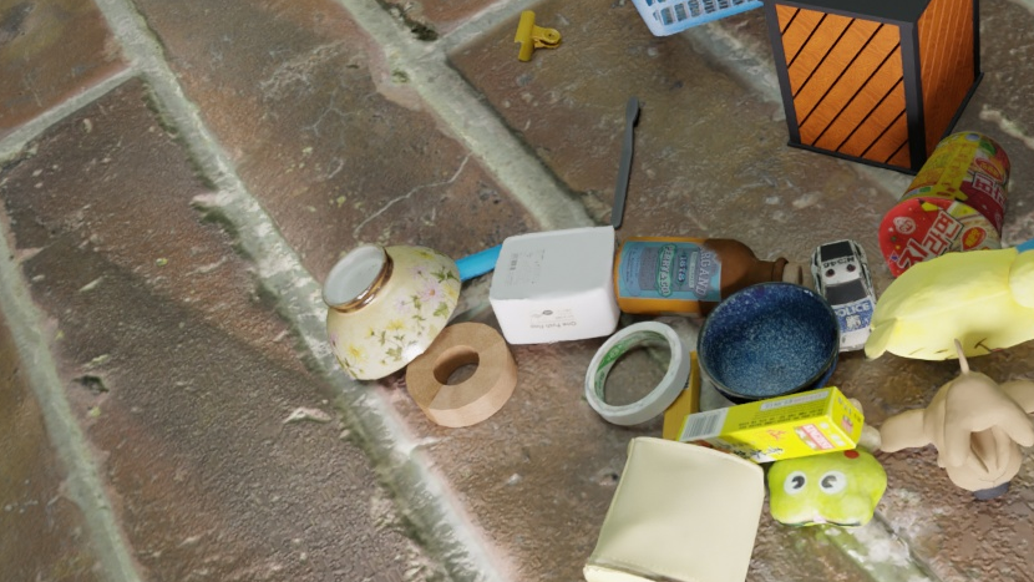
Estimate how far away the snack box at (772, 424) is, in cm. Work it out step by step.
Edge pixels: (678, 439), (861, 411)
Actual size ≈ 13.9 cm
Size in the image = √((861 - 678)² + (439 - 411)²) = 185 px
Focal length ≈ 1140 px
Depth = focal length · actual size / size in the image = 1140 · 13.9 / 185 = 85.7 cm
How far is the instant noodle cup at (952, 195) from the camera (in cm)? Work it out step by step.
Edge pixels: (992, 139), (894, 275)
Actual size ≈ 13.9 cm
Size in the image = √((992 - 894)² + (275 - 139)²) = 168 px
Depth = focal length · actual size / size in the image = 1140 · 13.9 / 168 = 94.3 cm
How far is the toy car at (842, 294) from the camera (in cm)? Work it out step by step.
Edge pixels: (833, 241), (859, 350)
Actual size ≈ 9.3 cm
Size in the image = √((859 - 833)² + (350 - 241)²) = 112 px
Depth = focal length · actual size / size in the image = 1140 · 9.3 / 112 = 94.7 cm
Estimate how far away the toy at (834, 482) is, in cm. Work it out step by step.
Edge pixels: (767, 485), (887, 485)
Actual size ≈ 9.1 cm
Size in the image = 887 - 767 = 120 px
Depth = focal length · actual size / size in the image = 1140 · 9.1 / 120 = 86.5 cm
